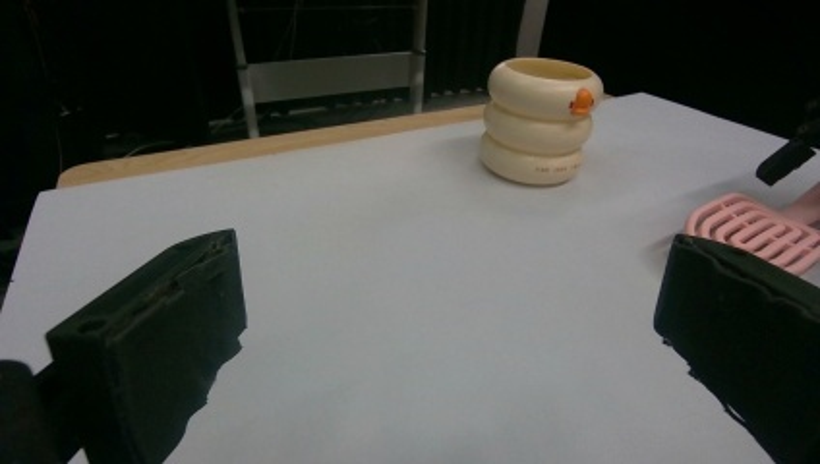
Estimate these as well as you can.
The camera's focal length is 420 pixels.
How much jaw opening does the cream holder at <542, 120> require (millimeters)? About 96mm across.
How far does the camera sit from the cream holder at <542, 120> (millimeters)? 364mm or so.
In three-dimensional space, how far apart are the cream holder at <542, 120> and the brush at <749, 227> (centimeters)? About 17.2cm.
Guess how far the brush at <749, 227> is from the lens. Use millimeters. The depth is 300mm.
